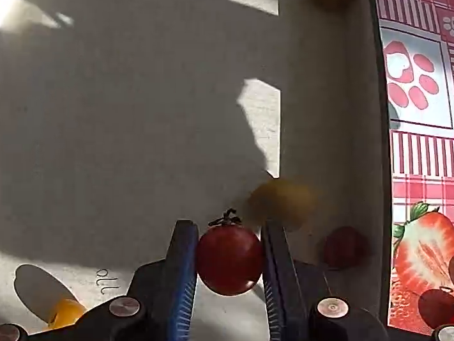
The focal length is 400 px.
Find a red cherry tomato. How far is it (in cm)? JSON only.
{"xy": [231, 254], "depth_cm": 11.3}
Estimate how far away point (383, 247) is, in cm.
16.3
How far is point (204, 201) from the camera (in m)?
0.187
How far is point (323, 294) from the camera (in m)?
0.082
